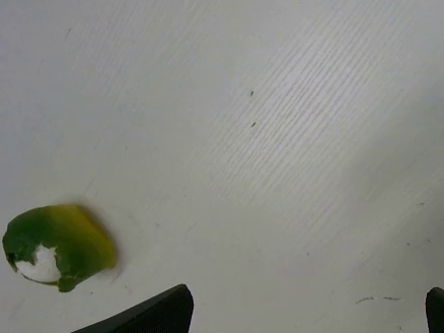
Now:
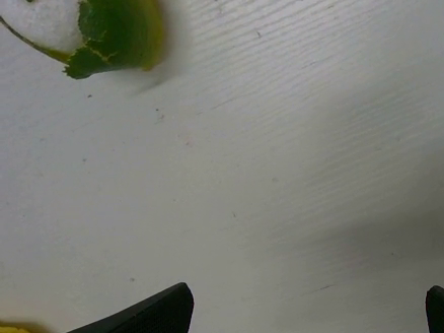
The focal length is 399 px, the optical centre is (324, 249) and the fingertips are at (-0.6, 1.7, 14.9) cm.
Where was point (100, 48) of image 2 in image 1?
[69, 273]
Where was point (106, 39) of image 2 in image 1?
[71, 268]
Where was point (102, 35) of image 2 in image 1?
[68, 267]
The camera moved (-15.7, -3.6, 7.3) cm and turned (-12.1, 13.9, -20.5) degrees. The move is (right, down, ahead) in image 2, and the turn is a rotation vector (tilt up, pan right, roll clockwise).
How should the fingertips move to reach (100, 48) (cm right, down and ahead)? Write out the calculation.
In image 1: (69, 273)
Lens distortion: small
With the camera's turn undone = (69, 273) rotated by (12.1, -13.9, 20.5) degrees = (-82, 49)
Parallax in x = -82 - 100 = -182 px
Pixels from centre = -82 - 324 = -406 px
Depth = (focal length * move right - pixels from centre * move ahead) / parallax = (399 * (-15.7) - (-406) * 7.3) / (-182) = (-6264.3 - (-2963.8)) / (-182) = -3300.5 / (-182) = 18.1 cm
Right of the camera: about -10.4 cm
Down from the camera: about -9.3 cm
From the fingertips = (right, down, depth) - fingertips = (-10.4, -9.3, 18.1) - (-0.6, 1.7, 14.9) = (-9.8, -11.0, 3.2) cm
Is that point where the fingertips would close? no
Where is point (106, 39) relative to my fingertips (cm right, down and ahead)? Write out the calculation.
In image 1: (71, 268)
Lens distortion: small
With the camera's turn undone = (71, 268) rotated by (12.1, -13.9, 20.5) degrees = (-77, 44)
Parallax in x = -77 - 106 = -183 px
Pixels from centre = -77 - 324 = -401 px
Depth = (focal length * move right - pixels from centre * move ahead) / parallax = (399 * (-15.7) - (-401) * 7.3) / (-183) = (-6264.3 - (-2927.3)) / (-183) = -3337 / (-183) = 18.2 cm
Right of the camera: about -10.1 cm
Down from the camera: about -9.8 cm
From the fingertips = (right, down, depth) - fingertips = (-10.1, -9.8, 18.2) - (-0.6, 1.7, 14.9) = (-9.5, -11.5, 3.3) cm
Is that point where the fingertips would close? no
